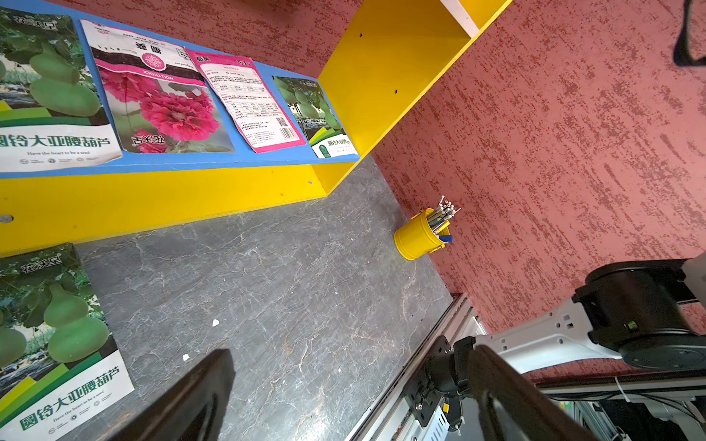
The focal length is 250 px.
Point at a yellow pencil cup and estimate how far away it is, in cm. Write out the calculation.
Pixel: (417, 241)
Endpoints: (411, 219), (425, 253)
Apparent size = sqrt((425 - 411)**2 + (253 - 219)**2) = 37 px
True size ~ 9.3 cm
Distance = focal length * true size / apparent size = 250 * 9.3 / 37 = 62.8 cm
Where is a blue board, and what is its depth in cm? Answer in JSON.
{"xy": [136, 162], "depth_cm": 24.3}
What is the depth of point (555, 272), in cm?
62.8
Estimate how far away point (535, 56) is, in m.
0.57
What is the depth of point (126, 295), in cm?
30.4
